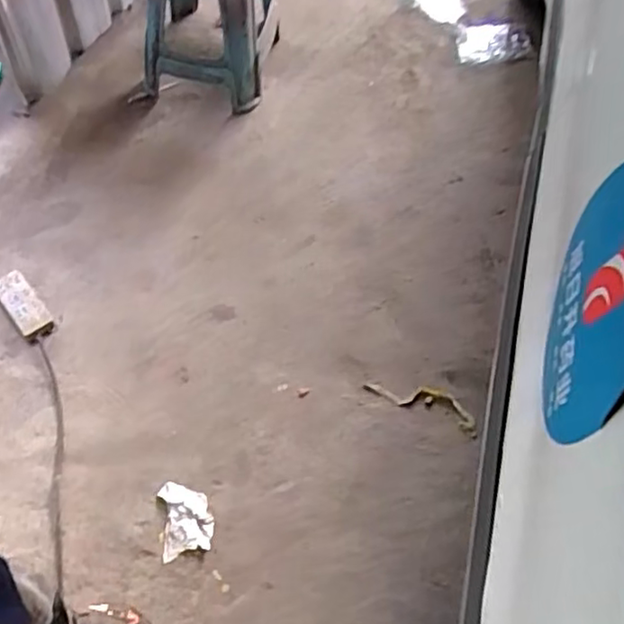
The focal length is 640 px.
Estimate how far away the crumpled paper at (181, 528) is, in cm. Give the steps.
Opposite edges: (170, 481), (170, 563)
Actual size ≈ 17.1 cm
Size in the image = 563 - 481 = 82 px
Depth = focal length × actual size / size in the image = 640 × 17.1 / 82 = 133.5 cm
